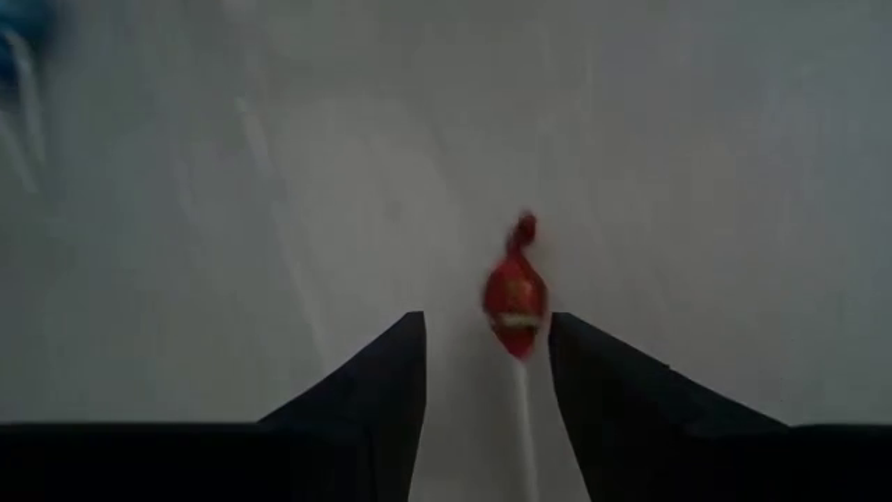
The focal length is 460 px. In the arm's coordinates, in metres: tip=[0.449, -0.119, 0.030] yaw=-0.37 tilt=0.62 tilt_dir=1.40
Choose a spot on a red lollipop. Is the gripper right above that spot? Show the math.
Red lollipop: at (514, 299)
Going straight down, the gripper lands at: (499, 337)
Offset right in the picture ≈ 0.005 m
Offset up in the picture ≈ 0.012 m
Picture right, in the arm's axes = (cos(yaw), sin(yaw)) = (cos(-0.37), sin(-0.37)) = (0.932, -0.362)
Picture up, in the arm's axes = (-sin(yaw), cos(yaw)) = (0.362, 0.932)
Move = offset right × picture right + offset up × picture up = 0.005 × (0.932, -0.362) + 0.012 × (0.362, 0.932) = (0.009, 0.009) m
Goal = tip + move = (0.449, -0.119) + (0.009, 0.009) = (0.458, -0.110) m
Distance to move = √(0.009² + 0.009²) = 0.013 m
Lined up (within 0.02 m)? 0.013 < 0.02, so yes
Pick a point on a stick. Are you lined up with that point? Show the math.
Stick: at (526, 413)
Going straight down, the gripper lands at: (499, 337)
Offset right in the picture ≈ 0.008 m
Offset up in the picture ≈ -0.023 m
Picture right, in the arm's axes = (cos(yaw), sin(yaw)) = (cos(-0.37), sin(-0.37)) = (0.932, -0.362)
Picture up, in the arm's axes = (-sin(yaw), cos(yaw)) = (0.362, 0.932)
Move = offset right × picture right + offset up × picture up = 0.008 × (0.932, -0.362) + (-0.023) × (0.362, 0.932) = (-0.001, -0.024) m
Goal = tip + move = (0.449, -0.119) + (-0.001, -0.024) = (0.448, -0.143) m
Distance to move = √((-0.001)² + (-0.024)²) = 0.024 m
Lined up (within 0.02 m)? 0.024 ≥ 0.02, so no
